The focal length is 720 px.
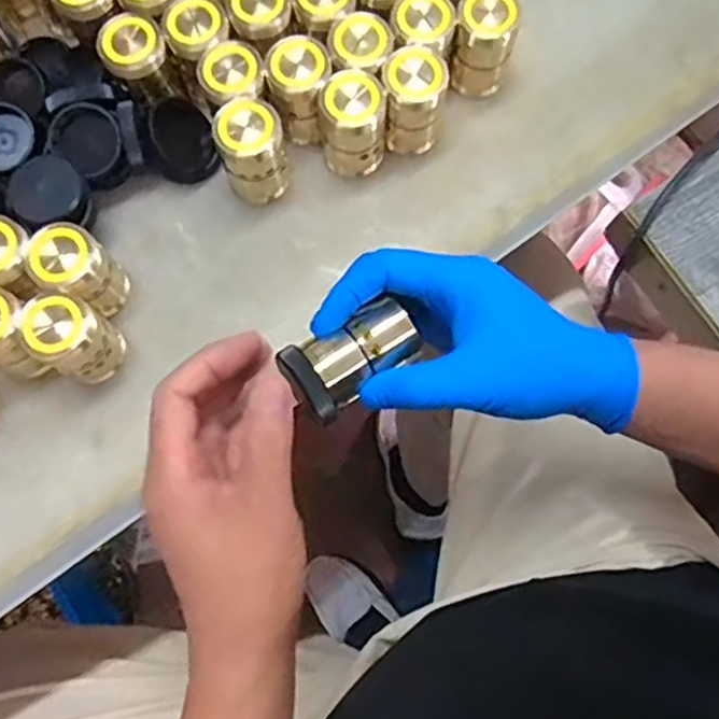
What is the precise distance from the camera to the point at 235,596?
0.290 m

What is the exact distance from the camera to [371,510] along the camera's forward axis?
0.997m

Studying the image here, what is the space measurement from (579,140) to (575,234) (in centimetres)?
69.7

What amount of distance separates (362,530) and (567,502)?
474mm

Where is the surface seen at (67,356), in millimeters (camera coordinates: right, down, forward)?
(-160, -2, 390)

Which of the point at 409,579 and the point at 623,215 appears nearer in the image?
the point at 623,215

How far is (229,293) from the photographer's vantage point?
443 millimetres

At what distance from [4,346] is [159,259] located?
0.104 m

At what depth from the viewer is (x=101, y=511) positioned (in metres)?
0.420

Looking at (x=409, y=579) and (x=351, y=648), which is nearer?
(x=351, y=648)

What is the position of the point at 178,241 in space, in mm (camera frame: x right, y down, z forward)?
(-114, -74, 448)

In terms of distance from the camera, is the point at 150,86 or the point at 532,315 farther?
the point at 150,86

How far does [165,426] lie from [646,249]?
0.322 metres

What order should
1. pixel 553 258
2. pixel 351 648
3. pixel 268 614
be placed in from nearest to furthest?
1. pixel 268 614
2. pixel 553 258
3. pixel 351 648

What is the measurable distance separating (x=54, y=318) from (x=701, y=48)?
443 mm

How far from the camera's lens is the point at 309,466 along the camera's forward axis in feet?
3.253

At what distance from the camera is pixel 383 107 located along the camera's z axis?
41.7cm

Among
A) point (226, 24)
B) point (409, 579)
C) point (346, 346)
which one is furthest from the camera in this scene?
point (409, 579)

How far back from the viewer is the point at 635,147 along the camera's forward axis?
1.537 feet

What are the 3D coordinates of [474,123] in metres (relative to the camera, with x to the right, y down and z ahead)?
(0.076, -0.157, 0.472)

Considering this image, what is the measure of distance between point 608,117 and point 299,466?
0.652m

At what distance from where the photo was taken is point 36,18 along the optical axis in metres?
0.479

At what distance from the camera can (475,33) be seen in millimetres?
421
